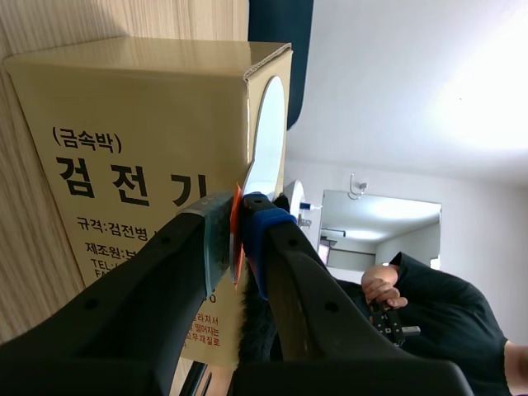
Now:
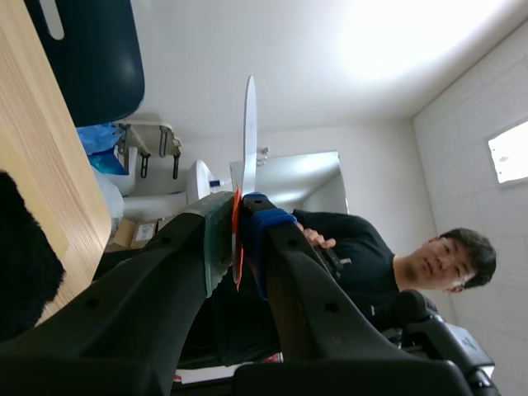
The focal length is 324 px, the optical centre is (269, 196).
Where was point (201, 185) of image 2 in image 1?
[293, 205]
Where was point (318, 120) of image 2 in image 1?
[429, 168]
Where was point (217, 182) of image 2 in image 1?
[307, 205]
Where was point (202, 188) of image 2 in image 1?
[293, 208]
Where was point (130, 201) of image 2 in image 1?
hidden
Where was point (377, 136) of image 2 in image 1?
[491, 200]
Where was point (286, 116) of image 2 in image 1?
[396, 157]
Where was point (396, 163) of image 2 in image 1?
[508, 234]
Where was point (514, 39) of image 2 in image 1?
out of view
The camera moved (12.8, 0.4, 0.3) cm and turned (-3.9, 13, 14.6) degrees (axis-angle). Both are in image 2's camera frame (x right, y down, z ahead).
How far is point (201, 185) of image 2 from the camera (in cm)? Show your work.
Same point in image 1: (293, 205)
Lens distortion: small
Corrected for the turn = (293, 205) rotated by (3.9, -13, -14.6) degrees = (219, 186)
Shift in x = 219 − 201 = 18 px
Pixels from centre = 219 − 269 = -50 px
Depth = (focal length × move right − pixels from centre × move ahead) / shift = (324 × 12.8 − (-50) × 0.3) / 18 = (4147.2 − (-15)) / 18 = 4162.2 / 18 = 231.2 cm
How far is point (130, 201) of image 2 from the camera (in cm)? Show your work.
Same point in image 1: hidden, so can't triangulate
Depth by eye ≈ 247.7 cm
